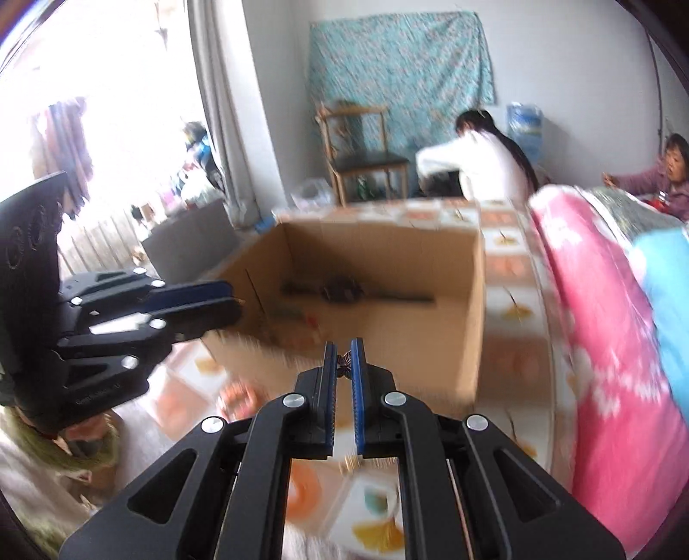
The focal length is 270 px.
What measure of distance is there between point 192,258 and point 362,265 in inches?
53.48

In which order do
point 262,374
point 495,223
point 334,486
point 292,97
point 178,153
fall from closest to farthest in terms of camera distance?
point 334,486 < point 262,374 < point 495,223 < point 292,97 < point 178,153

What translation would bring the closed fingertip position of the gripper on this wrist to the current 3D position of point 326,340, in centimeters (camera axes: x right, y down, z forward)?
(-2.2, 3.6, 21.4)

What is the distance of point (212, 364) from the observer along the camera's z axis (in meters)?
0.338

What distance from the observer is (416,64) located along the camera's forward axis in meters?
1.278

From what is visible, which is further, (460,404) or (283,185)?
(283,185)

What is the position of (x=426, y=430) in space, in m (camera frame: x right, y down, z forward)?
(0.025, 0.042, 0.066)

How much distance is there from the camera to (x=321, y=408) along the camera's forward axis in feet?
0.268

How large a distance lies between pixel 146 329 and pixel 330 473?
0.210 metres

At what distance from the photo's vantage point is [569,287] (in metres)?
0.333

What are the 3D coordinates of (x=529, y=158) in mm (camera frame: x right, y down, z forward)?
(1195, -805, 1223)

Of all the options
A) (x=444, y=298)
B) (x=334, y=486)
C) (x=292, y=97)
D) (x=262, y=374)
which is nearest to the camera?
(x=334, y=486)

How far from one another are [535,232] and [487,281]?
0.239m

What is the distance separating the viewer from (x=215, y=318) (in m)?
0.128

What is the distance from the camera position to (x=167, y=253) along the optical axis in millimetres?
1258

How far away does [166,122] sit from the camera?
1.833 m

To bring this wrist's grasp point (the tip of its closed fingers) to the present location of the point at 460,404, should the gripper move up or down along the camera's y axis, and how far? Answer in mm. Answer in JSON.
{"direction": "down", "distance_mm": 38}

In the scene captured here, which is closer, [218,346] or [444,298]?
[218,346]

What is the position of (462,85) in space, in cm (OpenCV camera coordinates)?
(80.6, -133.2, 126.0)

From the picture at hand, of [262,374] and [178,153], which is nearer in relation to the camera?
[262,374]

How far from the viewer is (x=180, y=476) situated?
50 mm

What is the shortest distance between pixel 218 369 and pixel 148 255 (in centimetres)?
127.3

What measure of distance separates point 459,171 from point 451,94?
774 millimetres

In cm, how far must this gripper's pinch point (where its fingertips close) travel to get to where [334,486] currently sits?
16.7

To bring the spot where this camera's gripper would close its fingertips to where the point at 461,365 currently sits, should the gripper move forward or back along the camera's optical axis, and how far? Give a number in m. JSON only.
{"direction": "forward", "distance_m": 0.145}

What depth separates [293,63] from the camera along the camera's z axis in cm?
142.3

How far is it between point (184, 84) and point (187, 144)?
2.841 feet
